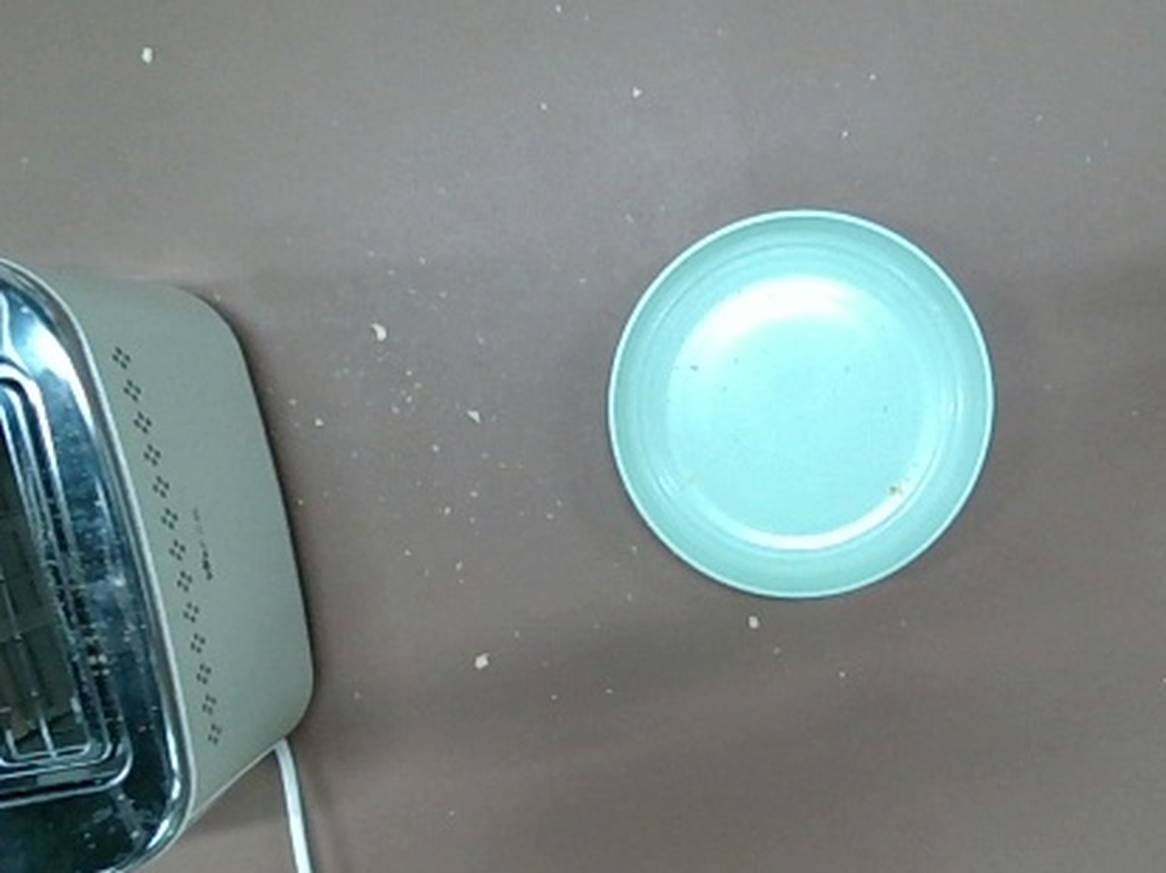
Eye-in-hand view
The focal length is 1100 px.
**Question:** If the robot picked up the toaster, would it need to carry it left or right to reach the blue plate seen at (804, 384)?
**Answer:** right

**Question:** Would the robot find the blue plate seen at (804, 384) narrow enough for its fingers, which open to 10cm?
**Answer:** No

